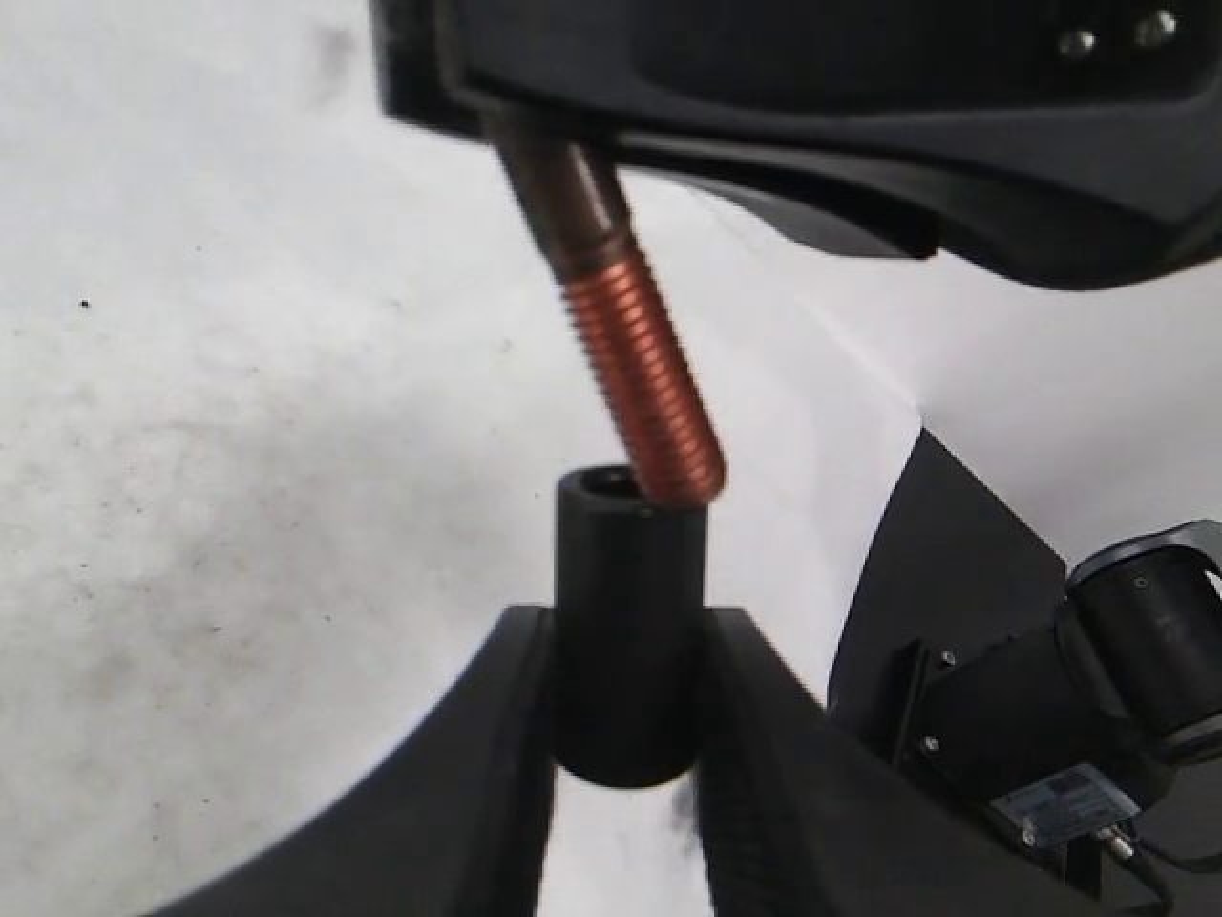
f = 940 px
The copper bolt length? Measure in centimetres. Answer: Best guess, 4.2 cm.
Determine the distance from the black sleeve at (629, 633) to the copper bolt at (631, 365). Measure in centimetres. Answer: ~3.2 cm
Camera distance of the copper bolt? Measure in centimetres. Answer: Roughly 8.9 cm from the viewpoint.
